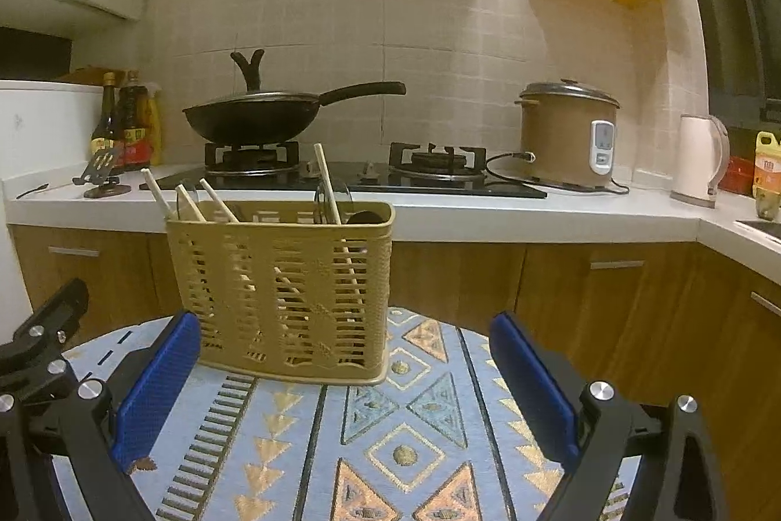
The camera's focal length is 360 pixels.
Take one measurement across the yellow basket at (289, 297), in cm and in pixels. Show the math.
Real span ≈ 15.9 cm
Edges: (277, 378), (280, 201)
Span in the image = √((280 − 277)² + (378 − 201)²) = 177 px
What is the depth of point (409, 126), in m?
1.02
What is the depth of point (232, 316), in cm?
28.0
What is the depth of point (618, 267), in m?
0.50
